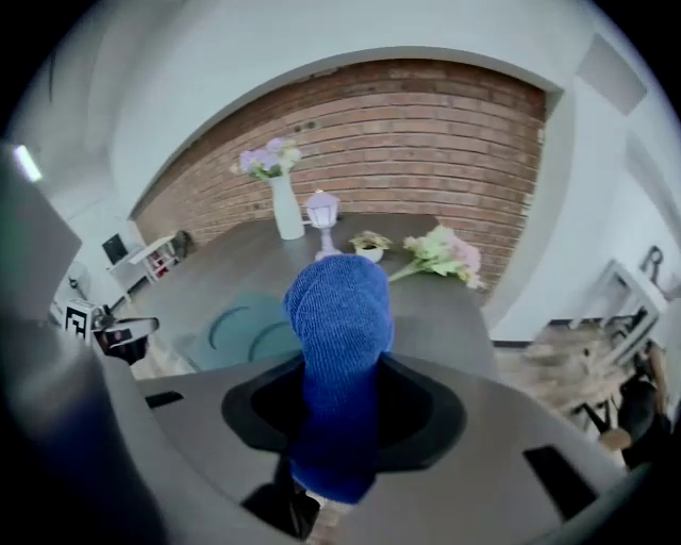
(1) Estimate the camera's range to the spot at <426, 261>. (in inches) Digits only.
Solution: 13.8
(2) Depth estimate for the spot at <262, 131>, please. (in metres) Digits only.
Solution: 0.612
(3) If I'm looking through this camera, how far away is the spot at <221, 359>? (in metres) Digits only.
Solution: 0.159
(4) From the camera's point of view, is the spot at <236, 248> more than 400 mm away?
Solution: Yes
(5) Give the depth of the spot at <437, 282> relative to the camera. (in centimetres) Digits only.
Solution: 31.9
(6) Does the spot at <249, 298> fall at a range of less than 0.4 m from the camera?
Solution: Yes
